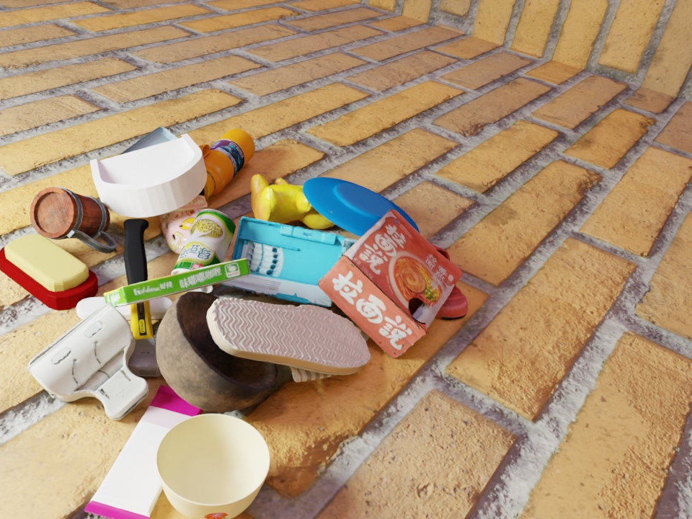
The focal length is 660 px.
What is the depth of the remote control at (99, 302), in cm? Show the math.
Edge pixels: (75, 308), (168, 308)
Actual size across the line of sight ≈ 13.6 cm
Size in the image = 168 - 75 = 93 px
Depth = focal length × actual size / size in the image = 660 × 13.6 / 93 = 96.5 cm
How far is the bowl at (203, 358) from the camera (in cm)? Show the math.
Edge pixels: (168, 309), (255, 405)
Actual size across the line of sight ≈ 16.2 cm
Size in the image = √((255 - 168)² + (405 - 309)²) = 130 px
Depth = focal length × actual size / size in the image = 660 × 16.2 / 130 = 82.2 cm
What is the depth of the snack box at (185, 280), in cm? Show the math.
Edge pixels: (105, 300), (248, 266)
Actual size across the line of sight ≈ 19.8 cm
Size in the image = √((248 - 105)² + (300 - 266)²) = 147 px
Depth = focal length × actual size / size in the image = 660 × 19.8 / 147 = 88.9 cm
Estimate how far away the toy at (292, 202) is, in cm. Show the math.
Edge pixels: (251, 208), (334, 223)
Actual size across the line of sight ≈ 15.4 cm
Size in the image = √((334 - 251)² + (223 - 208)²) = 84 px
Depth = focal length × actual size / size in the image = 660 × 15.4 / 84 = 121.0 cm
